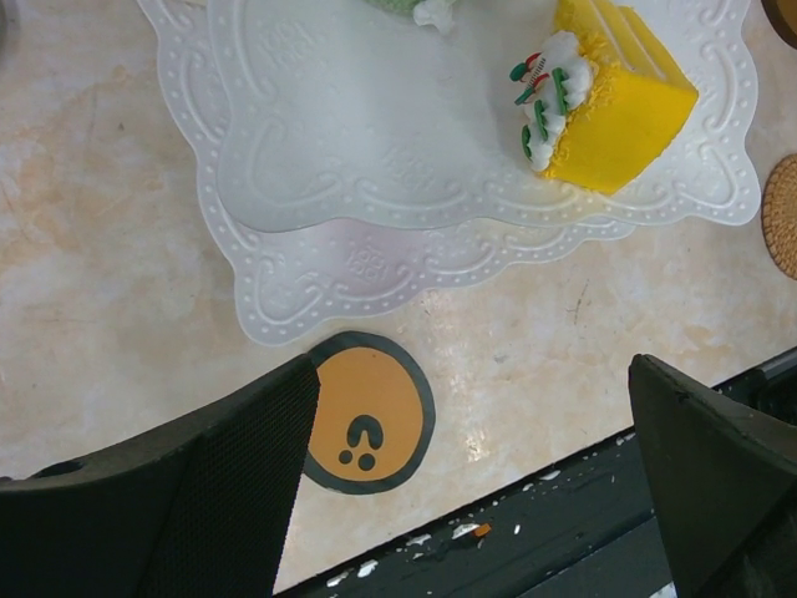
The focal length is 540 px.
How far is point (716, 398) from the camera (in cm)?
11.1
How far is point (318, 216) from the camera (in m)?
0.150
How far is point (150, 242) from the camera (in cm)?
25.4
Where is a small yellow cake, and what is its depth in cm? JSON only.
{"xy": [609, 99], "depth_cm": 15.0}
